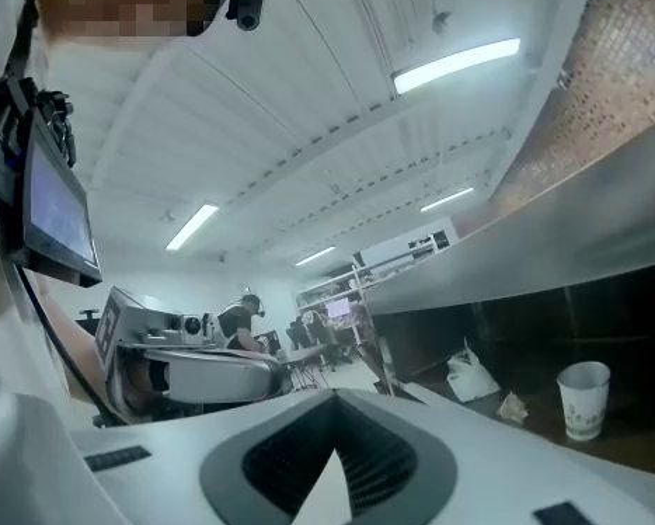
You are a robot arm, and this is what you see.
Operator: Find the white bag. Give the pixel, then the depth in centimeters.
Robot: (467, 376), 36 centimeters
Operator: distance camera the crumpled scrap at pixel (509, 406)
Answer in a sentence.
Robot: The crumpled scrap at pixel (509, 406) sits about 23 centimeters away.
